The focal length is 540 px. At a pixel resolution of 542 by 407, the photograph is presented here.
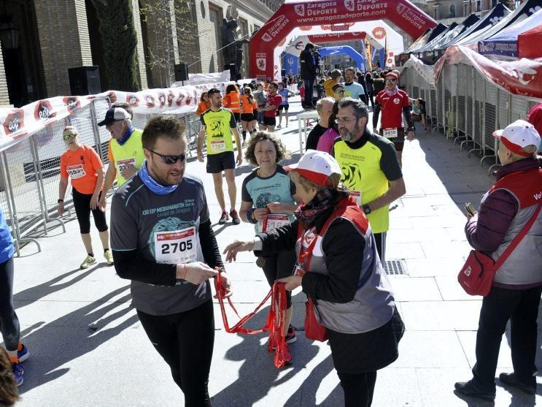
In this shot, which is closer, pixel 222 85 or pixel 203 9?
pixel 222 85

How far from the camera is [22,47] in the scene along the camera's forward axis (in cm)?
2237

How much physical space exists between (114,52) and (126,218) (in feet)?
62.3

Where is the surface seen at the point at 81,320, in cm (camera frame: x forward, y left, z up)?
(531, 185, -114)

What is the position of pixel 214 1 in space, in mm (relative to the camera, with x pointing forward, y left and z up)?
(38212, 3992, 14178)

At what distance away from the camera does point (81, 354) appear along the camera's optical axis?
182 inches

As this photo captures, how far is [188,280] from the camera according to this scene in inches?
111

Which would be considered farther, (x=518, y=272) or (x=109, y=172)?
(x=109, y=172)

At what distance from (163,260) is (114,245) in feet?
0.88

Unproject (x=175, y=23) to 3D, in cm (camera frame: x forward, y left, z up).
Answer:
(2886, 506, 951)

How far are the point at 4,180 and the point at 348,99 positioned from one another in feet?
18.1

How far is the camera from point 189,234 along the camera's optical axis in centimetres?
301

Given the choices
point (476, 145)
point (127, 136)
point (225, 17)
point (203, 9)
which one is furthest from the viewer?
point (225, 17)

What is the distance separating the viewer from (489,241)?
10.3ft

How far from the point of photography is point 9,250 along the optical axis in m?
4.13

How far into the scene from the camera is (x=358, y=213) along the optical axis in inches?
104

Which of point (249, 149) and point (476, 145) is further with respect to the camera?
point (476, 145)

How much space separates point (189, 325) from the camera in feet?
9.72

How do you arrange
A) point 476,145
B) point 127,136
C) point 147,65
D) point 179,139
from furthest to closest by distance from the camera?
point 147,65, point 476,145, point 127,136, point 179,139

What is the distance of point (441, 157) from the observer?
12.6 meters

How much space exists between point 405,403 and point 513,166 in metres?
1.67

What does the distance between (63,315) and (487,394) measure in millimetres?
3996

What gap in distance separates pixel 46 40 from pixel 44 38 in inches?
7.7
